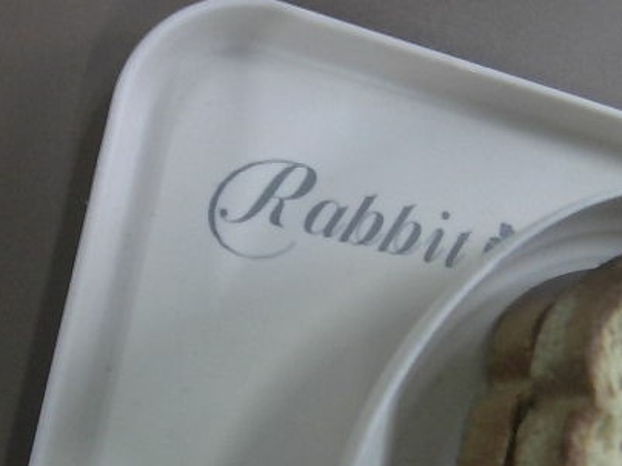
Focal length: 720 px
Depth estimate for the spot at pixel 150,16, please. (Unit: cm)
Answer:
The image puts the spot at pixel 150,16 at a depth of 17.5 cm.
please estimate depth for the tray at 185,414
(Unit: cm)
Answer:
In this image, the depth of the tray at 185,414 is roughly 17.3 cm.
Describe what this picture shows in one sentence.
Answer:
A white tray with rounded corners and grey script lettering sits on a grey-brown surface, holding a pale round dish with browned, bread-like food in it.
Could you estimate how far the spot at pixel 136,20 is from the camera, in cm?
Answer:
In this image, the depth of the spot at pixel 136,20 is roughly 17.4 cm.
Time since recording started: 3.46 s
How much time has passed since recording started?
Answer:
3.46 s
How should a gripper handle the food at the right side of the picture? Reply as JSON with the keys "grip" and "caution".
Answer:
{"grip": "Close gently on the sides with light force", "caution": "It looks soft and bread-like, so squeezing hard could crush it or pull it apart"}
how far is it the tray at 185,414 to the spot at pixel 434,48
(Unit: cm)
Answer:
The direct distance between the tray at 185,414 and the spot at pixel 434,48 works out to 11.7 cm.
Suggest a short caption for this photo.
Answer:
Bread-like food on a lettered white tray
